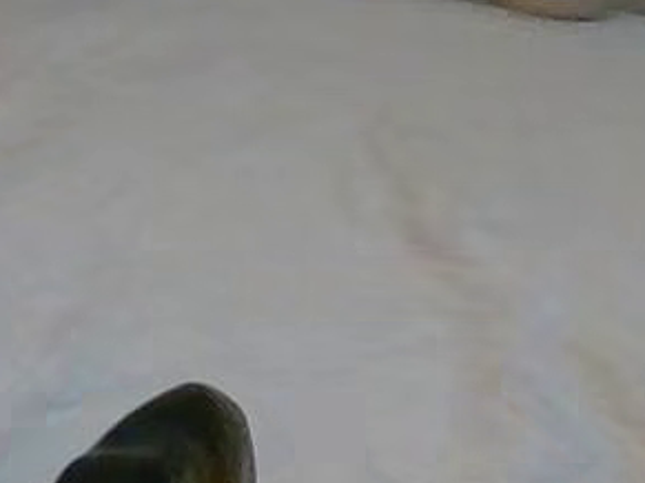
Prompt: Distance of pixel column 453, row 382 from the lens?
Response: 40.0 centimeters

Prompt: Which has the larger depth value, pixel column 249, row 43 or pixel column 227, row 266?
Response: pixel column 249, row 43

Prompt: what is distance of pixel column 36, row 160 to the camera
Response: 61.5 centimeters

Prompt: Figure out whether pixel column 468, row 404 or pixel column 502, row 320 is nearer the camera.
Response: pixel column 468, row 404

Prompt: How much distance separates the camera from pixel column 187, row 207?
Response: 56.0 centimeters

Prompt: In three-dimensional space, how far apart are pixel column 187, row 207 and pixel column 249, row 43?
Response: 41.0 centimeters

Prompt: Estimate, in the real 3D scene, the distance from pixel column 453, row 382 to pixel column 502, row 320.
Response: 6.6 centimeters

